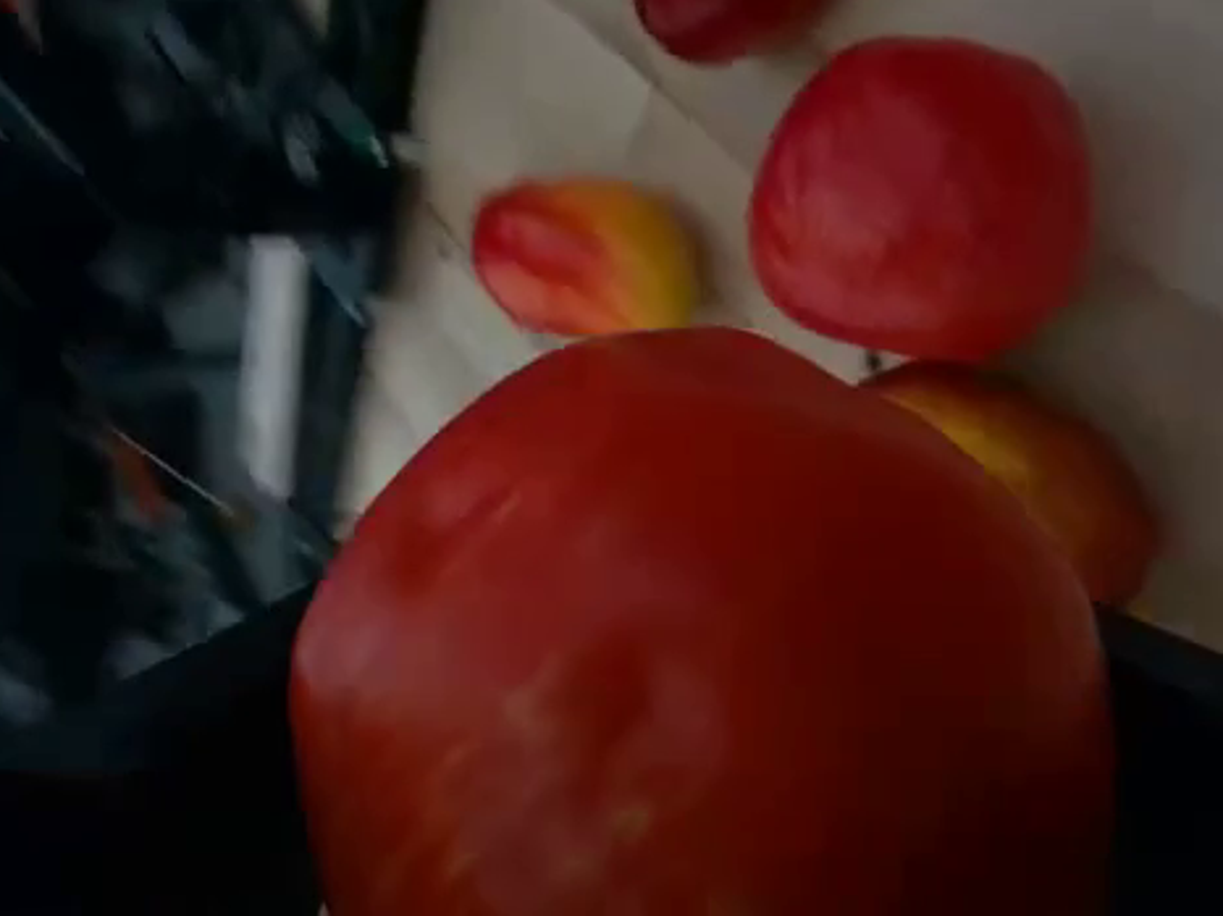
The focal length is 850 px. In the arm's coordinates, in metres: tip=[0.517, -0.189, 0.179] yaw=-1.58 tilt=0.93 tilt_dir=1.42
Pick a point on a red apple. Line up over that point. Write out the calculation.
Red apple: at (702, 639)
Where the gripper would land: (1206, 428)
Offset right in the image ≈ 0.036 m (as if seen from straight overhead; perspective puts the point's pixel left of the landing spot)
Offset up in the image ≈ 0.018 m (as if seen from straight overhead; perspective puts the point's pixel below the landing spot)
Image right, in the arm's axes = (cos(yaw), sin(yaw)) = (cos(-1.58), sin(-1.58)) = (-0.009, -1.000)
Image up, in the arm's axes = (-sin(yaw), cos(yaw)) = (1.000, -0.009)
Move = offset right · image right + offset up · image up = 0.036 · (-0.009, -1.000) + 0.018 · (1.000, -0.009) = (0.018, -0.036) m
Target = tip + move = (0.517, -0.189) + (0.018, -0.036) = (0.535, -0.225) m
Length of the move = √(0.018² + (-0.036)²) = 0.040 m
Already lined up (within 0.02 m)? 0.040 ≥ 0.02, so no
